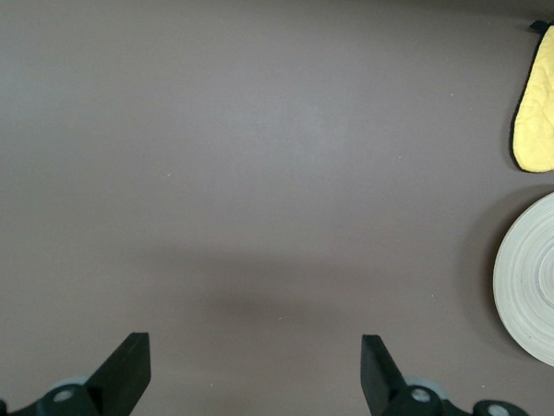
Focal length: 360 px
How far is the point at x=192, y=368 from the plate near x=547, y=277, in inches? Answer in JSON.
Answer:
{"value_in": 23.6}
Tell me the distance from the viewpoint to the point at x=152, y=96. [inches] Answer in JSON.
Answer:
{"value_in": 22.5}
Where along the depth axis is the plate near x=547, y=277, counting from the camera, in inches? Answer in JSON.
Answer:
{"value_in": 22.3}
Along the viewing direction, how far away is the point at x=54, y=145, in inches? Answer in JSON.
Answer:
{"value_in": 22.8}
Judging from the image, how far is the point at x=32, y=85 from the point at x=152, y=96, in inches? Answer in JSON.
Answer:
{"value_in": 7.7}
What distance is there between the point at x=387, y=14 and the point at x=54, y=145, in inches? Answer in JSON.
Answer:
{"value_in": 22.5}
